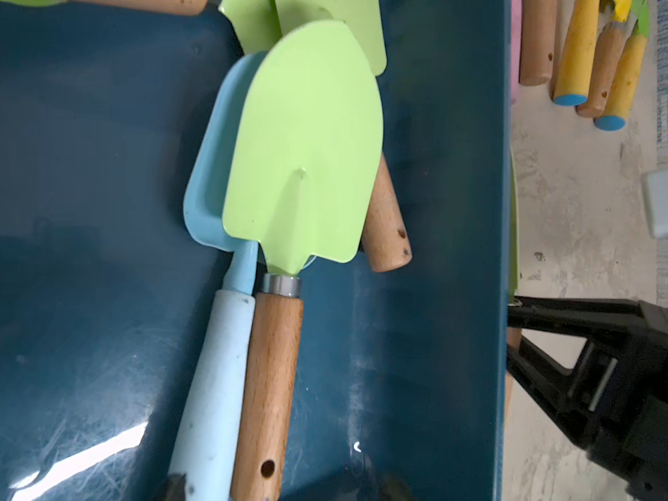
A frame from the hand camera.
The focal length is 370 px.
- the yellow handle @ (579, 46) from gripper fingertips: 41.7 centimeters
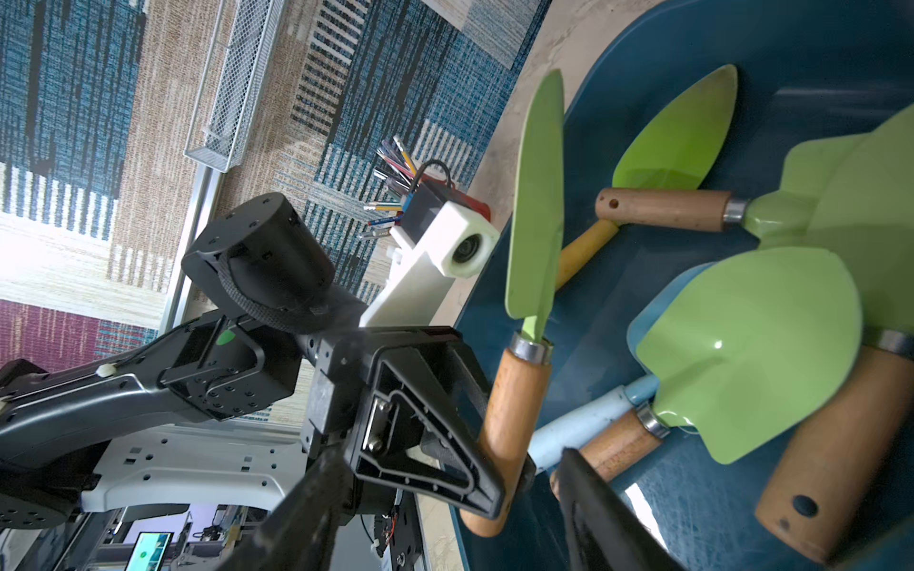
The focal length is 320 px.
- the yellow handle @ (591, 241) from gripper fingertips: 22.9 centimeters
